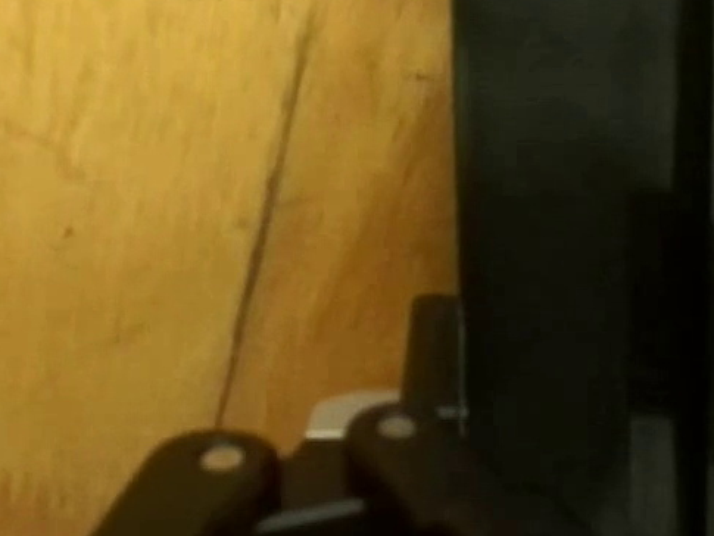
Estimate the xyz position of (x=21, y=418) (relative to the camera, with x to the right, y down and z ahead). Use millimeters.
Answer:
(-55, 25, 188)

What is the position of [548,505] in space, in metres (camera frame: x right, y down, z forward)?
(0.018, 0.022, 0.100)

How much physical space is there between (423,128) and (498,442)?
1.99 inches

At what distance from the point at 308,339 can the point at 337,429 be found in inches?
1.07

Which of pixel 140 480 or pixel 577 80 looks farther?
pixel 577 80

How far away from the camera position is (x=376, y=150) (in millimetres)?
172

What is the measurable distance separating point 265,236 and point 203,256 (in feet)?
0.035

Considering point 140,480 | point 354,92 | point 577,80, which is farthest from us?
point 354,92

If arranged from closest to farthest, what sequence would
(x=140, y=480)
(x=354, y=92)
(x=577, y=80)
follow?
1. (x=140, y=480)
2. (x=577, y=80)
3. (x=354, y=92)

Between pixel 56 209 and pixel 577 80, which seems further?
pixel 56 209

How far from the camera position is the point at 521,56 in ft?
0.489

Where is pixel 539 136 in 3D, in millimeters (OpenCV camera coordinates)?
(26, -19, 152)

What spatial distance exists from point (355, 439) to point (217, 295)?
0.210ft

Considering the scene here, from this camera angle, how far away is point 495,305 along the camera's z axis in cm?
16.0

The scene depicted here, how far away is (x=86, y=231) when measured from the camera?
0.180 meters

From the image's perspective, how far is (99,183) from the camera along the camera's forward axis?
7.00 inches

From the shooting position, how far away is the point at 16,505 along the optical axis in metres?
0.191

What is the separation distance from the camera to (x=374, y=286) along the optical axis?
0.177 meters

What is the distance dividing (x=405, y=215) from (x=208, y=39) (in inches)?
1.64

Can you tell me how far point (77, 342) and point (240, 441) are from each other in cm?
7.2

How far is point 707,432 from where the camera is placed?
16.3 centimetres

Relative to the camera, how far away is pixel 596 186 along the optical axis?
15.3cm
